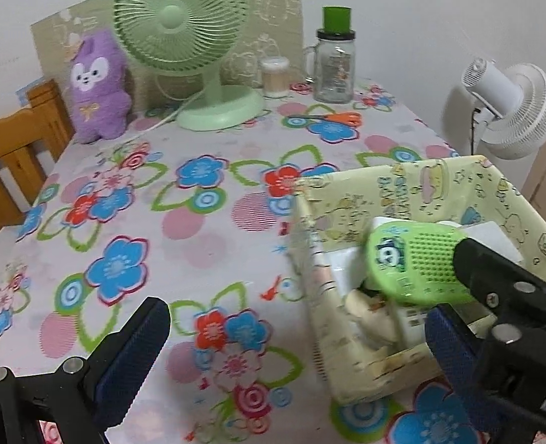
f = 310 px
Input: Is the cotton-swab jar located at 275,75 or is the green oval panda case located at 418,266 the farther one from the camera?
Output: cotton-swab jar
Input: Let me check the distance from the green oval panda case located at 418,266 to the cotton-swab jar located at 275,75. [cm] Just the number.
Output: 50.1
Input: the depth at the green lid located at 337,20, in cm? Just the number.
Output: 45.1
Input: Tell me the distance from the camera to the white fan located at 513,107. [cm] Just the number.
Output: 56.5
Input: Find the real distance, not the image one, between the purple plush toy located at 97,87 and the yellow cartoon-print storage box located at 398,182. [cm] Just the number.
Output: 54.8
